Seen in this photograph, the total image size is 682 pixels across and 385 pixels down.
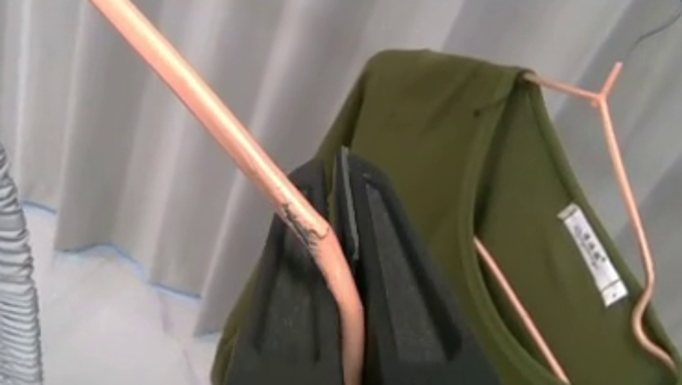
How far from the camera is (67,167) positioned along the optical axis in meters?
1.318

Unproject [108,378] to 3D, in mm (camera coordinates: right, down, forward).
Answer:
(-500, 396, 1228)

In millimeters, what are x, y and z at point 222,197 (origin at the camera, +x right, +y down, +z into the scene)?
(-269, 10, 1313)

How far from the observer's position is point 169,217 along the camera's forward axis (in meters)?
1.359

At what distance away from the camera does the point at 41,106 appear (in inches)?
52.88

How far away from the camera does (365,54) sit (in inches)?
41.18

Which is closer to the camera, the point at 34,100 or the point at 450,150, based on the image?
the point at 450,150

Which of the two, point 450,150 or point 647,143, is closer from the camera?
point 450,150

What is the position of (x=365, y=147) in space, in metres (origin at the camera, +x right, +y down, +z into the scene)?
(0.018, -0.040, 0.528)

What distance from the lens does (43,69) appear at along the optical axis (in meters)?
1.284

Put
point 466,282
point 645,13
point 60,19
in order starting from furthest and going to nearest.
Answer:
point 60,19
point 645,13
point 466,282

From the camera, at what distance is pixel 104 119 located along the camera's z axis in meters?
1.289

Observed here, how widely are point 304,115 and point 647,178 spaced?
0.580 meters

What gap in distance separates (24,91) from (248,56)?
60.3 centimetres

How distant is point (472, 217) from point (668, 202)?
720 millimetres

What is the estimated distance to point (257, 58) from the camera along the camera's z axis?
113.1cm

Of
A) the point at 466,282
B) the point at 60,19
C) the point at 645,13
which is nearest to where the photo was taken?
the point at 466,282

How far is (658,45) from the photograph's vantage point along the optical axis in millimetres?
912

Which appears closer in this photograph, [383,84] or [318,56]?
[383,84]

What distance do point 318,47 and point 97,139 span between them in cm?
59.0

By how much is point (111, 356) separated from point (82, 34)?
2.268 feet

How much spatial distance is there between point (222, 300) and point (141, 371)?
23.3 centimetres

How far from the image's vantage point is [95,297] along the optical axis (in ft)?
4.538
